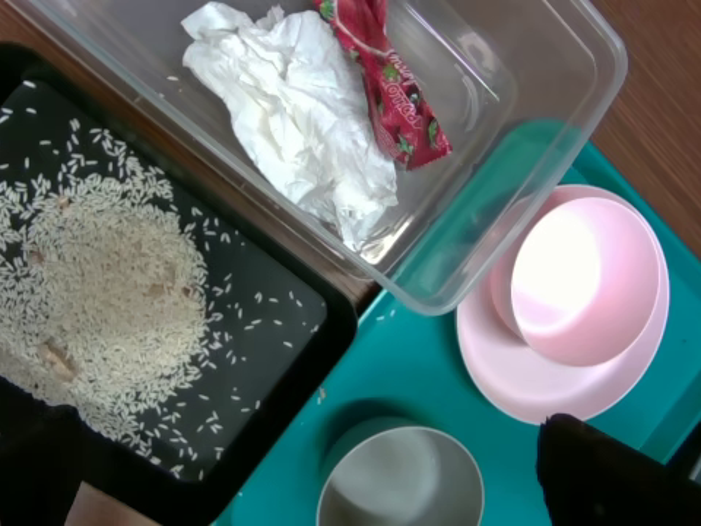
wrist image vertical delta from the gripper's centerline to the wrapper at 393,88 (cm)	up: 4
the wrapper at 393,88 lateral position vs fingertips (cm)	right: 5
TCP advance needed to reach the napkin at 284,103 (cm)	23
the wrapper at 393,88 along-axis offset from the fingertips (cm)	23
end effector lateral offset to the napkin at 284,103 (cm)	left: 2
